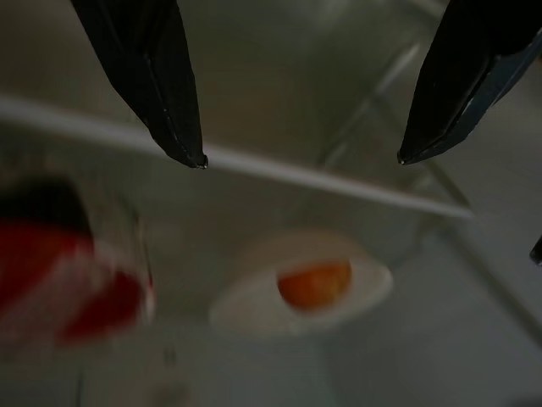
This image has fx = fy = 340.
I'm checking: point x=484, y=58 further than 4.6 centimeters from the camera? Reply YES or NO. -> YES
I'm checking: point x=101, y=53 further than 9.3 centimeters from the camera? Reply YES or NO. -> NO
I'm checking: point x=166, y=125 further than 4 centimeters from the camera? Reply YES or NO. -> YES
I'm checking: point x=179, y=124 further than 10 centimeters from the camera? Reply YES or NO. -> NO
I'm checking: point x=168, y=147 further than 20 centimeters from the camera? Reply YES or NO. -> NO
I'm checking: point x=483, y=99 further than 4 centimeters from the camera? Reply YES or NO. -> YES
